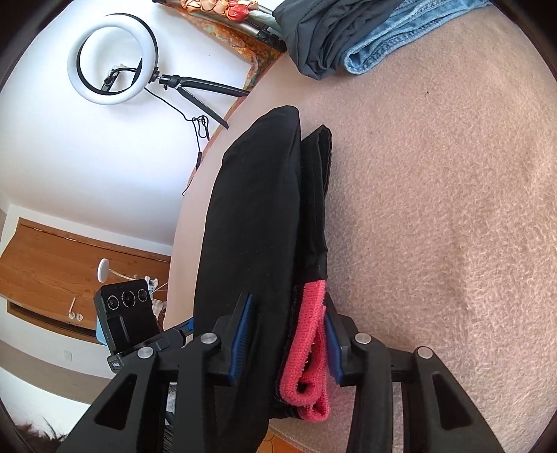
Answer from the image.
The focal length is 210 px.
point (191, 82) z-depth:
33.6 cm
which farther the bed at (434, 216) or point (122, 159):
Point (122, 159)
the red waistband at (309, 348) z-depth:
8.8 cm
